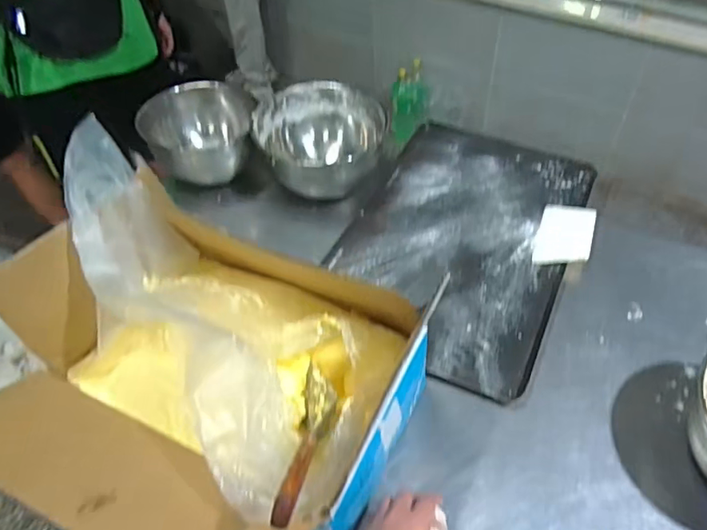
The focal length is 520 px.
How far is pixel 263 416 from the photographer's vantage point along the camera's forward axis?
1.650 feet

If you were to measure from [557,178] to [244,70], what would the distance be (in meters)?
1.84

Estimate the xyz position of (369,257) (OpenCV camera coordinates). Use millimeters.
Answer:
(31, -11, 923)

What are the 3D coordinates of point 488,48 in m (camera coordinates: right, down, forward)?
(0.562, -0.888, 2.130)

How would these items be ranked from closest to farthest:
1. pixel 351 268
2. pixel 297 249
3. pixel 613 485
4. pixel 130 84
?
1. pixel 613 485
2. pixel 351 268
3. pixel 297 249
4. pixel 130 84

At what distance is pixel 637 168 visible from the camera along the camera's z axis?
2032 mm

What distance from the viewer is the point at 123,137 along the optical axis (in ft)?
4.44

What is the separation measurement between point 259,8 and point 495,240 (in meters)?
1.86

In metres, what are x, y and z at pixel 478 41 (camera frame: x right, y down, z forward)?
(0.521, -0.920, 2.144)

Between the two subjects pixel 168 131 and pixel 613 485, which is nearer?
pixel 613 485

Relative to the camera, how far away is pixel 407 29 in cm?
232.4

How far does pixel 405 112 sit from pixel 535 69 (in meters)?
0.57

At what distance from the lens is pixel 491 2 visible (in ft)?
6.60

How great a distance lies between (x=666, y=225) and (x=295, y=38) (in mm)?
1872

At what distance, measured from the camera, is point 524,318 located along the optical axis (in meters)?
0.81

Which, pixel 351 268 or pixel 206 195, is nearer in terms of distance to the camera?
pixel 351 268

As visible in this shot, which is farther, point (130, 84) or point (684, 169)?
point (684, 169)

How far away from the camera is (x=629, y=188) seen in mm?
2074

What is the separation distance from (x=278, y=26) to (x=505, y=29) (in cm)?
106.1

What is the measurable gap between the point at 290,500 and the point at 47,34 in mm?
1162

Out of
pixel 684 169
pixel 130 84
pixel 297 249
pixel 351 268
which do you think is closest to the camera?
pixel 351 268

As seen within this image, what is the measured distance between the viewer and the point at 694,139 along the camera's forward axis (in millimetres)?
1860

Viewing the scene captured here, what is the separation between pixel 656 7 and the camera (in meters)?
1.76
